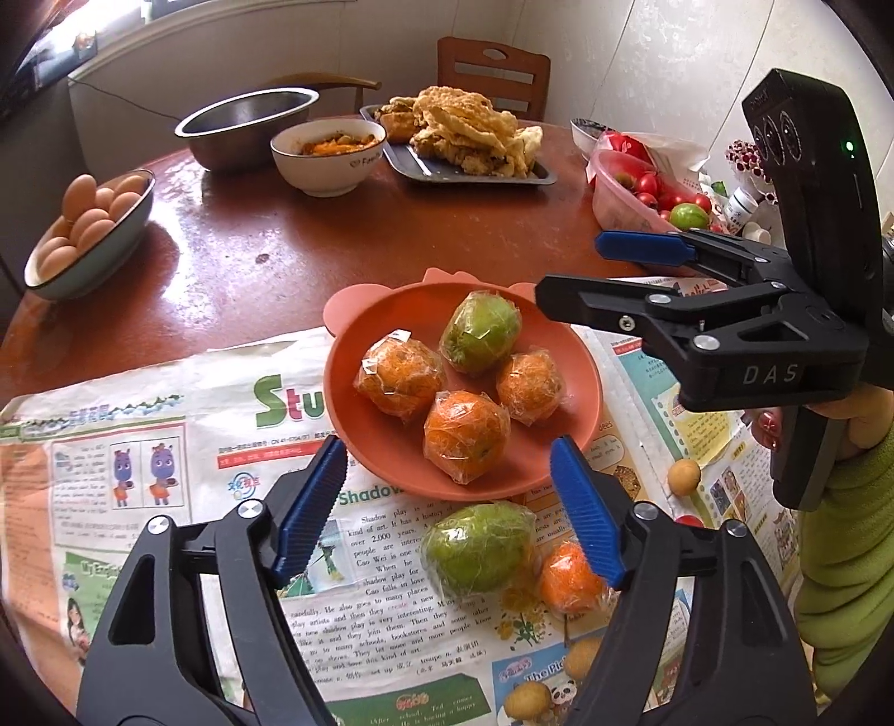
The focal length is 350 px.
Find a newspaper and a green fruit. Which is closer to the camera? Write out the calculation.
Newspaper: pixel (184, 439), depth ≈ 15.1 cm
Green fruit: pixel (482, 331), depth ≈ 18.4 cm
Comparison: 15.1 < 18.4
Answer: newspaper
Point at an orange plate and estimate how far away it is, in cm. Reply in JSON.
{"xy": [361, 313], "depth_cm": 19.0}
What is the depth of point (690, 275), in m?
0.31
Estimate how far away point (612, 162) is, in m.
0.36
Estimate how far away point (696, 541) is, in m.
0.06
